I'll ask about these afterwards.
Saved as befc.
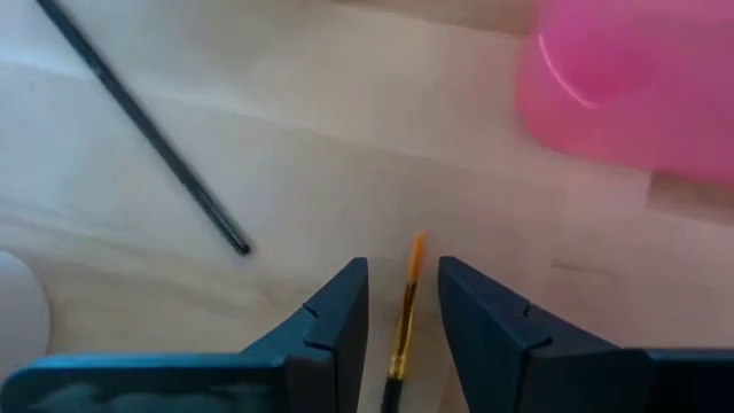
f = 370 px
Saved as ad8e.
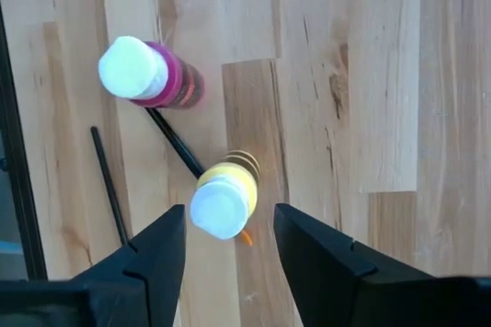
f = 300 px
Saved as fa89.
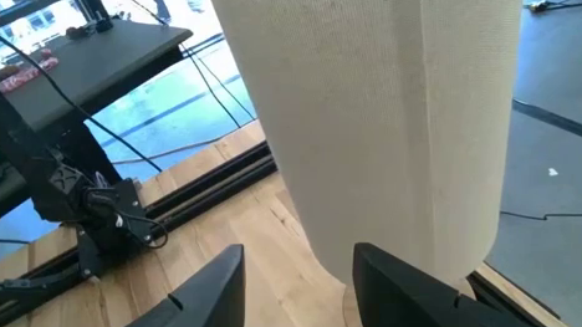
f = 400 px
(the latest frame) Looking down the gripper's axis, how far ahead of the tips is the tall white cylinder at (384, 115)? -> ~9.0 cm
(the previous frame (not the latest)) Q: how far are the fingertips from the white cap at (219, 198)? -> ~2.4 cm
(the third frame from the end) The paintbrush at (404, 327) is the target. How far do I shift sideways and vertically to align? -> Left by 0.1 cm, down by 1.9 cm
